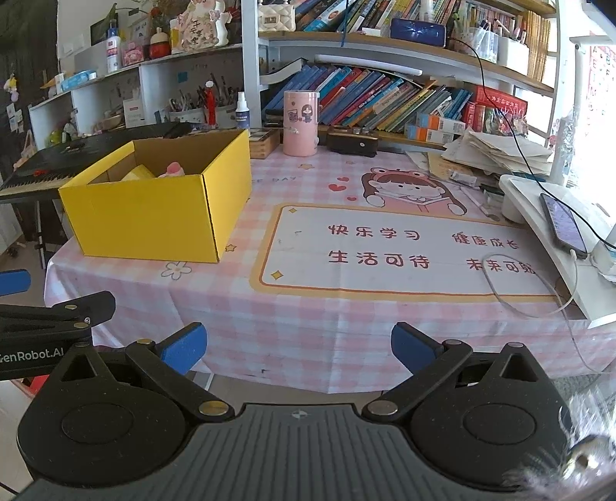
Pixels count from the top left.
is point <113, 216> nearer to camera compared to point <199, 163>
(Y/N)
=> Y
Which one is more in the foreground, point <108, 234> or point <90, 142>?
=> Point <108, 234>
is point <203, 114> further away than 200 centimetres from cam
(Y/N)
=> N
